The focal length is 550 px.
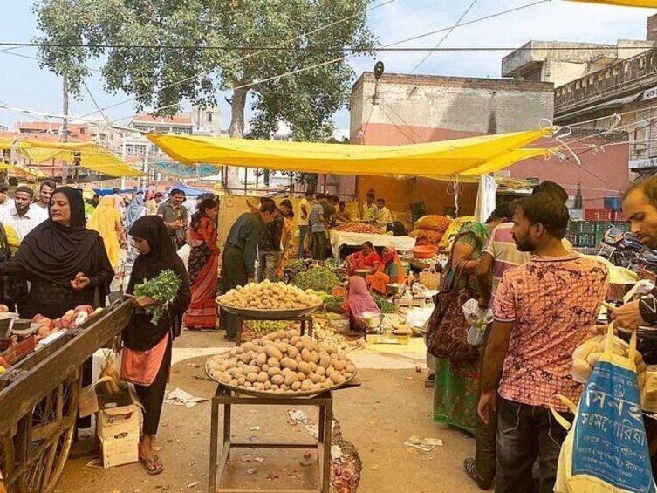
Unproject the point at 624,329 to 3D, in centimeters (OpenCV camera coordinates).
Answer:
(118, 33, 221)

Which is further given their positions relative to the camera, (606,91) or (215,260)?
(606,91)

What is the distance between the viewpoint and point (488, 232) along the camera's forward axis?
4.26m

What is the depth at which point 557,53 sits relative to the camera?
24.5 metres

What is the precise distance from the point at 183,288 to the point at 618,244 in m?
9.32

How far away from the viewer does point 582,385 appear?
2591 mm

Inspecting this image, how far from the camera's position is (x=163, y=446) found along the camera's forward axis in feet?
14.2

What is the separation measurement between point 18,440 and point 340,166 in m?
5.81

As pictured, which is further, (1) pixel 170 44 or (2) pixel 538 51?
(2) pixel 538 51

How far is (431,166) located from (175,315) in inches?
185

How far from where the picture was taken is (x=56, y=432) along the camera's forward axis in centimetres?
317

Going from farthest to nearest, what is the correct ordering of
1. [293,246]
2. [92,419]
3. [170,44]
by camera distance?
[170,44] > [293,246] > [92,419]

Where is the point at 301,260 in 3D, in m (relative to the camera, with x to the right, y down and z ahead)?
(-0.53, 0.27, 10.69)

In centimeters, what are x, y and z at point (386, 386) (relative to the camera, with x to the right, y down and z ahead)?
(62, 151, 593)

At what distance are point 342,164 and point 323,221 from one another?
496 cm

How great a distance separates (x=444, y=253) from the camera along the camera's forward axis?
36.6 feet

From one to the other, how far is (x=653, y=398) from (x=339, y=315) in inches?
238

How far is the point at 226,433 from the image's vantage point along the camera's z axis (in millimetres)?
4159

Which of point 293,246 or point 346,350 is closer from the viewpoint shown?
point 346,350

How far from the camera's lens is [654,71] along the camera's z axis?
17.1 metres

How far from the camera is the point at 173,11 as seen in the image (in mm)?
19342

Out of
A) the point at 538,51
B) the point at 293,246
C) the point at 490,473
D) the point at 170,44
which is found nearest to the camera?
the point at 490,473

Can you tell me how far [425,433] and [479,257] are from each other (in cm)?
172
